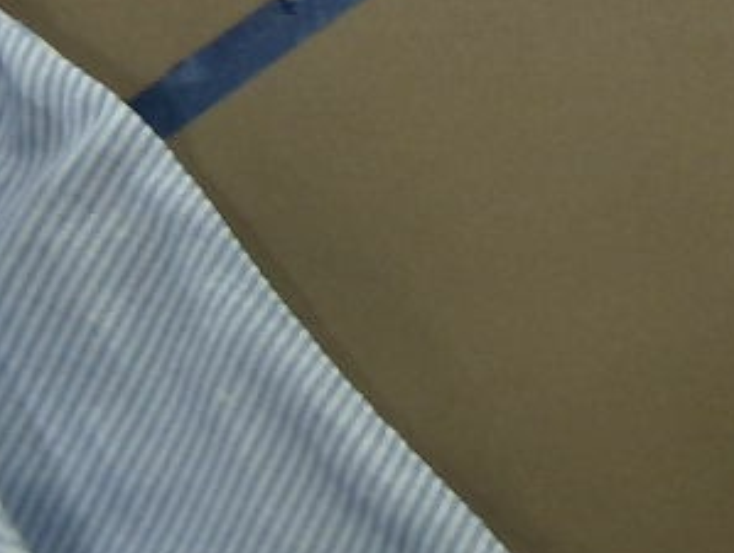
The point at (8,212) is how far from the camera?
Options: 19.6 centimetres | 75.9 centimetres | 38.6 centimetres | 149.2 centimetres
19.6 centimetres
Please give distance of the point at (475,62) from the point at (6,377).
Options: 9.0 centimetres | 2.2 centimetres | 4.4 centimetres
9.0 centimetres
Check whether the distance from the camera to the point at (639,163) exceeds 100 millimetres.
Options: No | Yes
Yes
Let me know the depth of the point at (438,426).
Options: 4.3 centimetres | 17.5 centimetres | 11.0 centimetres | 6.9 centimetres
17.5 centimetres
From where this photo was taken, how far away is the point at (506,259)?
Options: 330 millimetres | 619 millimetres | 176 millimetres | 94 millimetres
176 millimetres
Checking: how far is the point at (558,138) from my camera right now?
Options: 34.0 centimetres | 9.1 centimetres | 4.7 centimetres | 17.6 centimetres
17.6 centimetres
